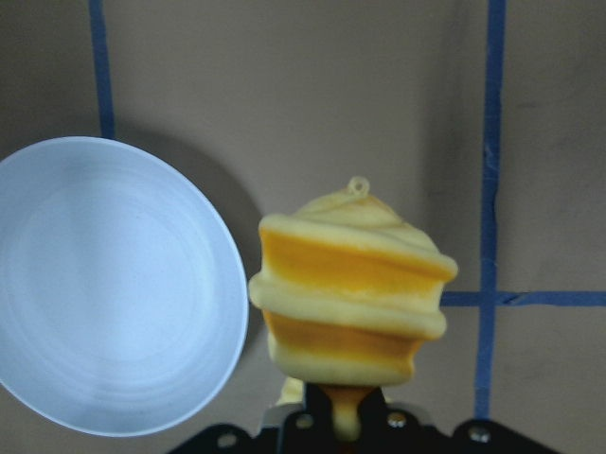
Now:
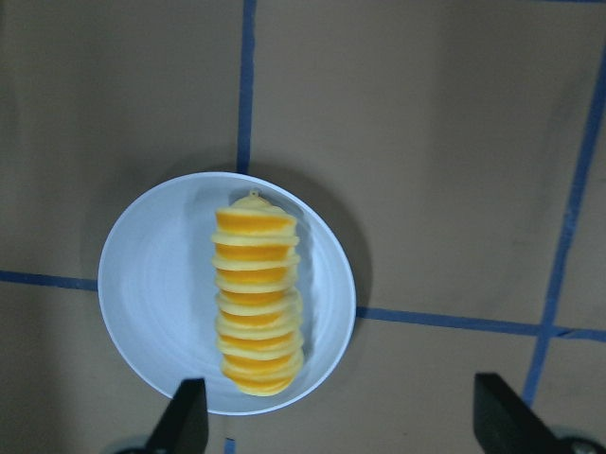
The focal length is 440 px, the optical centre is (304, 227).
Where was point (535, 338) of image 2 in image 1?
[477, 309]
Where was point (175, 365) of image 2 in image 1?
[61, 386]
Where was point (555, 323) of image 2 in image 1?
[498, 289]
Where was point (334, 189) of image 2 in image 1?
[215, 153]
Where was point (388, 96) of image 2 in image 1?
[258, 37]
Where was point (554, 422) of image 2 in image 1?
[519, 415]
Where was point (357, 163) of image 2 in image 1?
[235, 119]
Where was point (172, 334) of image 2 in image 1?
[56, 348]
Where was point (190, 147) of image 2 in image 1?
[49, 123]
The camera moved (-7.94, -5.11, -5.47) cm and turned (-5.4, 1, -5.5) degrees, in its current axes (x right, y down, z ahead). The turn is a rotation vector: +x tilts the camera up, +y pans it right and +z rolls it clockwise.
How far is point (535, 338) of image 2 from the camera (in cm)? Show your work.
Same point in image 1: (477, 309)
Lens distortion: small
Corrected for the turn = (477, 309) rotated by (5.4, -1, 5.5) degrees = (459, 282)
Shift in x = 459 - 535 = -76 px
Pixels from centre = 459 - 304 = 155 px
Depth = (focal length × move right - pixels from centre × move ahead) / shift = (440 × (-7.94) - 155 × (-5.47)) / (-76) = (-3493.6 - (-847.85)) / (-76) = -2645.75 / (-76) = 34.8 cm
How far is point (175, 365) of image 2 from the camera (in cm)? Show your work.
Same point in image 1: (61, 386)
Lens distortion: small
Corrected for the turn = (61, 386) rotated by (5.4, -1, 5.5) degrees = (46, 318)
Shift in x = 46 - 175 = -129 px
Pixels from centre = 46 - 304 = -258 px
Depth = (focal length × move right - pixels from centre × move ahead) / shift = (440 × (-7.94) - (-258) × (-5.47)) / (-129) = (-3493.6 - 1411.26) / (-129) = -4904.86 / (-129) = 38.0 cm
